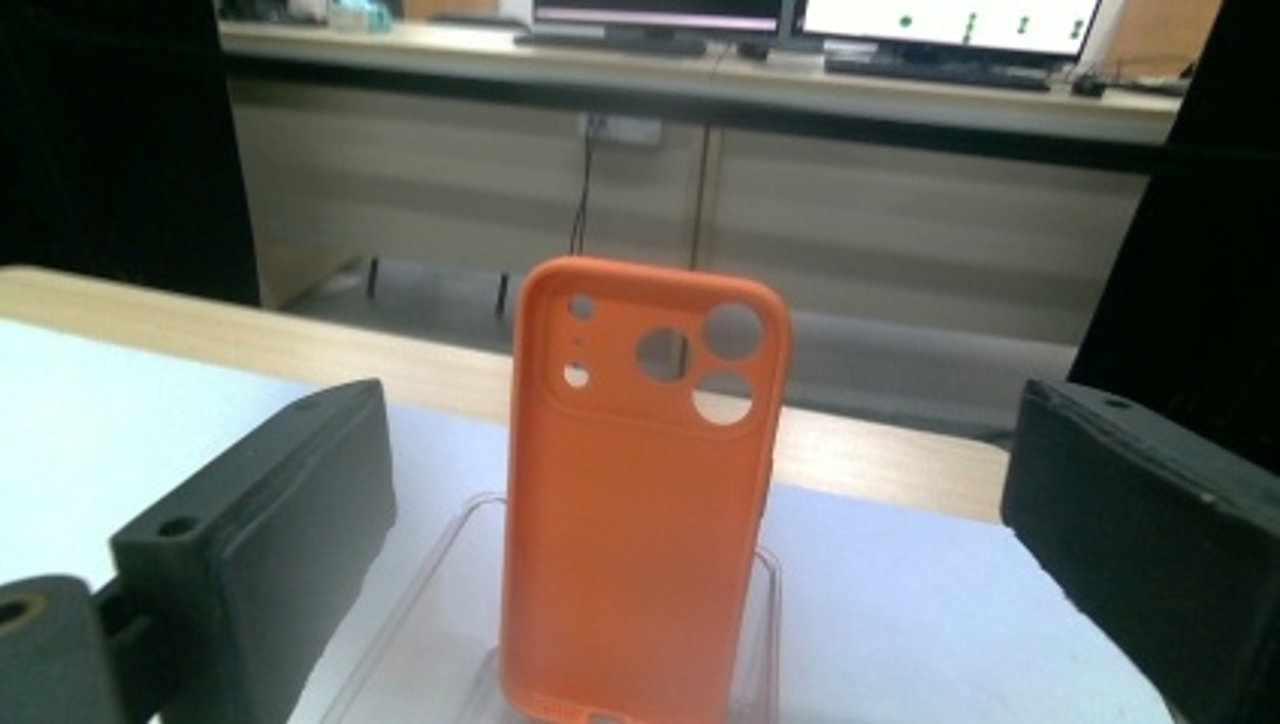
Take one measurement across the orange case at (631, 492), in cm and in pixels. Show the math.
Actual size ≈ 7.7 cm
Edges: (508, 485), (764, 500)
Size in pixels = sqrt((764 - 508)^2 + (500 - 485)^2) = 256 px
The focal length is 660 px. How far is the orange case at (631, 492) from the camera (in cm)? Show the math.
Depth = focal length * actual size / size in pixels = 660 * 7.7 / 256 = 19.9 cm
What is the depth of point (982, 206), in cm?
129.9
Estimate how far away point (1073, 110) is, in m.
1.15
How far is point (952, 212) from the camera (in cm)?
131.7
